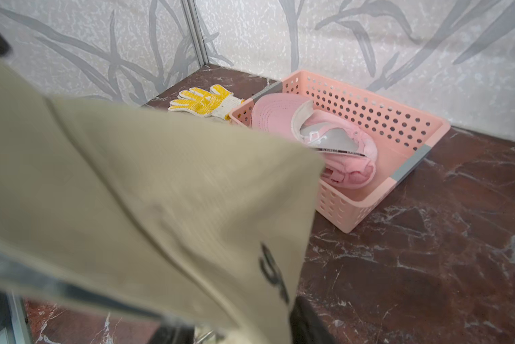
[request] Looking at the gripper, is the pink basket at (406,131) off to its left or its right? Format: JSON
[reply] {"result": "right"}
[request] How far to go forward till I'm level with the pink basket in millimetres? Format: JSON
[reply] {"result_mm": 315}
